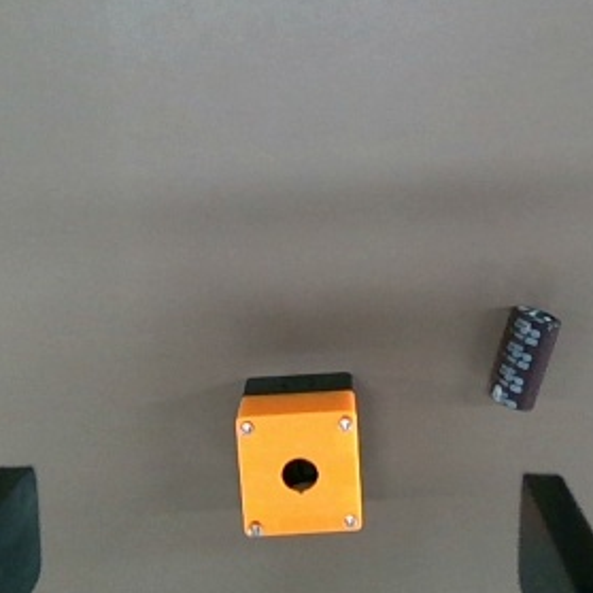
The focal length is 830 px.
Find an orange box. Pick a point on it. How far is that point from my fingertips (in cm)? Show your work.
Where the fingertips would meet: pixel (286, 494), depth ≈ 16.4 cm
Orange box: pixel (296, 419), depth ≈ 48.8 cm
Ahead = object depth − fingertip depth = 48.8 − 16.4 = 32.4 cm
Right of the fingertips ≈ -1.6 cm
Down from the fingertips ≈ 7.4 cm
Total distance = √(ahead² + right² + down²) = √(32.4² + (-1.6)² + 7.4²) = 33.3 cm
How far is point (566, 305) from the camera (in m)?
0.55
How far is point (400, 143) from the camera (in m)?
0.52
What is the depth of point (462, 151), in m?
0.53
